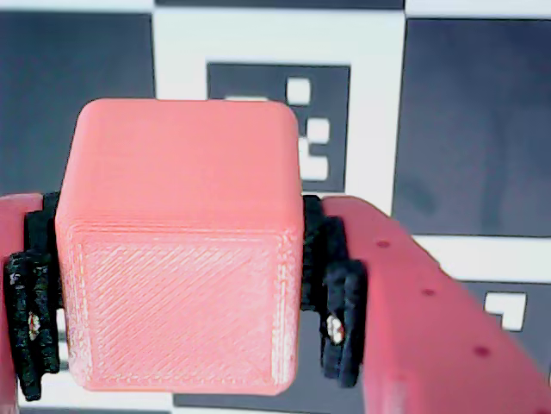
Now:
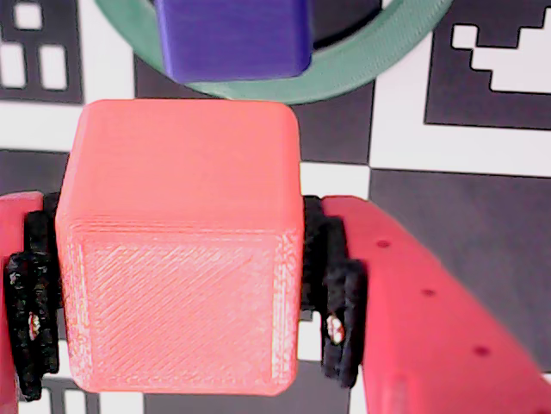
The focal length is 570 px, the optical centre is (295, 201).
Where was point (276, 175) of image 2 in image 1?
moved
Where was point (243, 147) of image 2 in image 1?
moved
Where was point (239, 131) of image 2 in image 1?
moved
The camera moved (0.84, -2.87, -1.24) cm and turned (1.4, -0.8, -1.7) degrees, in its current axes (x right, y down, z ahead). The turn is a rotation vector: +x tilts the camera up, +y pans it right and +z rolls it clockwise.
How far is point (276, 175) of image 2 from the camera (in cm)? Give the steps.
Same point in image 1: it moved, so can't triangulate
Depth: about 11.0 cm
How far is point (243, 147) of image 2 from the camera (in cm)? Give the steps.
Same point in image 1: it moved, so can't triangulate
Depth: about 11.4 cm
